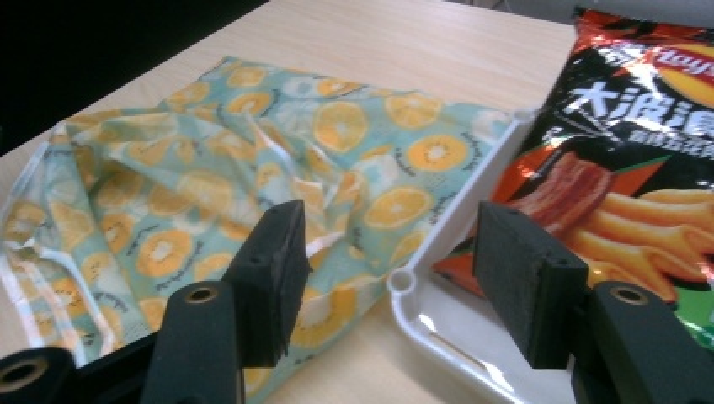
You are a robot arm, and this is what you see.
the surface at (x=219, y=101) vs the surface at (x=615, y=192) depth delta: 20.8cm
closest to lens, the surface at (x=298, y=361) or the surface at (x=93, y=152): The surface at (x=298, y=361)
depth of the surface at (x=650, y=329): 5.7cm
depth of the surface at (x=588, y=364): 6.6cm
direct distance the surface at (x=219, y=101)–the surface at (x=588, y=364): 39.3cm
